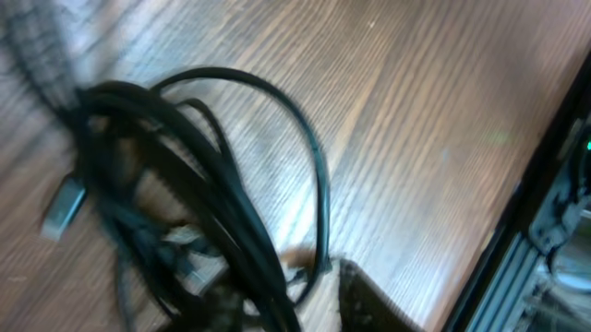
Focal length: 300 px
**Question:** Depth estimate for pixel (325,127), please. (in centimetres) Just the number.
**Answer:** 19.1

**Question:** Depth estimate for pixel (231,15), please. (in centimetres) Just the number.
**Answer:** 15.6

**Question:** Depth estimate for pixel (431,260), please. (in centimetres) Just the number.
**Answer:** 25.5

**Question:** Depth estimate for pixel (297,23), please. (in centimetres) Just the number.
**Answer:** 17.2

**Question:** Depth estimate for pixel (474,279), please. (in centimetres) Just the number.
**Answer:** 27.9

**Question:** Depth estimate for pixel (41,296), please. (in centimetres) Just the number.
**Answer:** 13.8

